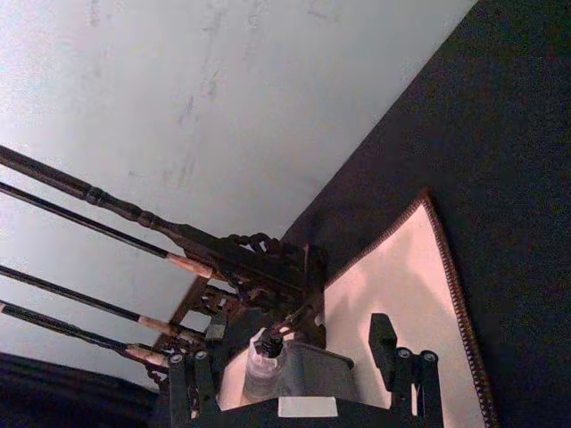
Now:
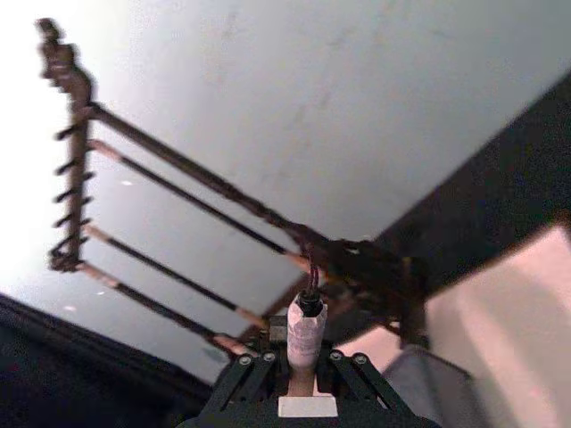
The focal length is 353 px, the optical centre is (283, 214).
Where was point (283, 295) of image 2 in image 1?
[183, 300]
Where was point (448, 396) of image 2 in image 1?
[322, 390]
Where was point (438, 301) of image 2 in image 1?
[334, 288]
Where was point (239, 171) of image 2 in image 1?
[139, 171]
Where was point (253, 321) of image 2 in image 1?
[160, 329]
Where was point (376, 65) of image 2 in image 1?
[257, 49]
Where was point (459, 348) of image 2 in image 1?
[347, 335]
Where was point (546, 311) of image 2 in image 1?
[413, 291]
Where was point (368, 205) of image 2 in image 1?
[278, 194]
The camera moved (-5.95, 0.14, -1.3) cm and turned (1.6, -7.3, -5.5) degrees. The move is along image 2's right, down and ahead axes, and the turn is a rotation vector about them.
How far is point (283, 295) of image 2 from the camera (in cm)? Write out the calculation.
Same point in image 1: (183, 300)
Lens distortion: small
Corrected for the turn = (183, 300) rotated by (-1.6, 7.3, 5.5) degrees = (222, 300)
Disparity in x = 222 - 283 = -61 px
Pixels from centre = 222 - 283 = -61 px
Depth = (focal length * move right - pixels from centre * move ahead) / disparity = (353 * (-5.95) - (-61) * (-1.3)) / (-61) = (-2100.35 - 79.3) / (-61) = -2179.65 / (-61) = 35.7 cm
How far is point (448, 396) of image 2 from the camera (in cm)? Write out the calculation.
Same point in image 1: (322, 390)
Lens distortion: small
Corrected for the turn = (322, 390) rotated by (-1.6, 7.3, 5.5) degrees = (351, 411)
Disparity in x = 351 - 448 = -97 px
Pixels from centre = 351 - 283 = 68 px
Depth = (focal length * move right - pixels from centre * move ahead) / disparity = (353 * (-5.95) - 68 * (-1.3)) / (-97) = (-2100.35 - (-88.4)) / (-97) = -2011.95 / (-97) = 20.7 cm
